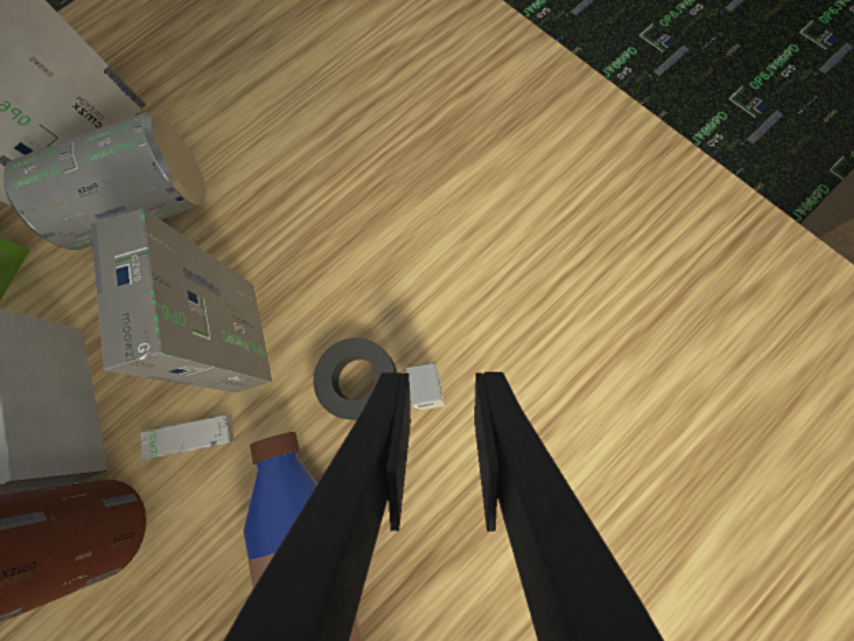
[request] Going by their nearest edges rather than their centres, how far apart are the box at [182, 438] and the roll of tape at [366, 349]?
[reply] roughly 2.7 inches
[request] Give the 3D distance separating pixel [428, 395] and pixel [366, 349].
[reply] roughly 3.1 inches
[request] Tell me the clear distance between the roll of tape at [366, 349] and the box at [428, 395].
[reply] roughly 0.6 inches
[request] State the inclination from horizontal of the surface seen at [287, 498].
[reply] roughly 35 deg
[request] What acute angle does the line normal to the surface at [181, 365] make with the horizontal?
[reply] roughly 1 deg
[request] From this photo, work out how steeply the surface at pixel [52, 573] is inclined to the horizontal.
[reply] roughly 90 deg
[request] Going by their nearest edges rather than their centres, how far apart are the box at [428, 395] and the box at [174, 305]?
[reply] roughly 4.4 inches
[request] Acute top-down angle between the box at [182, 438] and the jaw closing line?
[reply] roughly 11 deg
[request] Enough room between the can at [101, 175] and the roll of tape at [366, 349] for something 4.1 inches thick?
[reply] yes
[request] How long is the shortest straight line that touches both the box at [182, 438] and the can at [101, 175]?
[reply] roughly 6.1 inches
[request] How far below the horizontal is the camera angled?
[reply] roughly 75 deg
